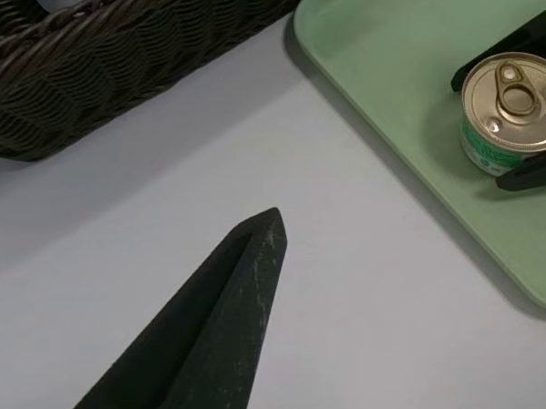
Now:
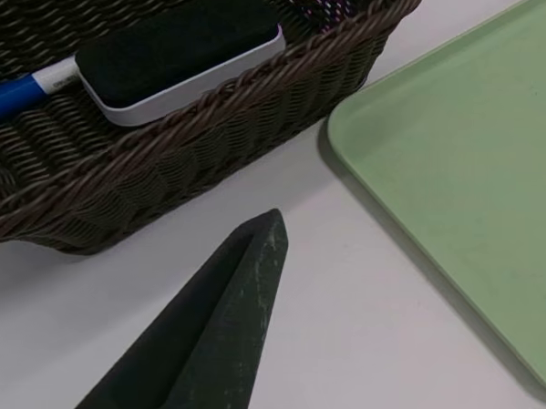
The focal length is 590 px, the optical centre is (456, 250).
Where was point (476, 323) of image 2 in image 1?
[457, 233]
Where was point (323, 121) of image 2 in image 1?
[289, 15]
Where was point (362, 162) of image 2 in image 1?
[333, 61]
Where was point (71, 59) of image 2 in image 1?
out of view
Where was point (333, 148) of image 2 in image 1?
[300, 46]
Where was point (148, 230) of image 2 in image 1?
[98, 135]
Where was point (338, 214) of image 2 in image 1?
[308, 117]
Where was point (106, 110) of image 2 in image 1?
out of view
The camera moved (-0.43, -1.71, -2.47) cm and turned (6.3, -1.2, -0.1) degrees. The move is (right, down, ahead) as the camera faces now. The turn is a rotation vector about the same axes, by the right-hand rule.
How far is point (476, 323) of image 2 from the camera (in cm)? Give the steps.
Same point in image 1: (457, 233)
Lens distortion: small
Without the rotation = (457, 233) rotated by (-6.3, 1.2, 0.1) degrees = (469, 298)
Shift in y = 298 − 323 = -25 px
Pixels from centre = 298 − 250 = 48 px
Depth = (focal length × move down − pixels from centre × move ahead) ÷ shift = (590 × (-1.71) − 48 × (-2.47)) ÷ (-25) = (-1008.9 − (-118.56)) ÷ (-25) = -890.34 ÷ (-25) = 35.6 cm
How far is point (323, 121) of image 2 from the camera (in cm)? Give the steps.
Same point in image 1: (289, 15)
Lens distortion: small
Without the rotation = (289, 15) rotated by (-6.3, 1.2, 0.1) degrees = (308, 88)
Shift in y = 88 − 121 = -33 px
Pixels from centre = 88 − 250 = -162 px
Depth = (focal length × move down − pixels from centre × move ahead) ÷ shift = (590 × (-1.71) − (-162) × (-2.47)) ÷ (-33) = (-1008.9 − 400.14) ÷ (-33) = -1409.04 ÷ (-33) = 42.7 cm
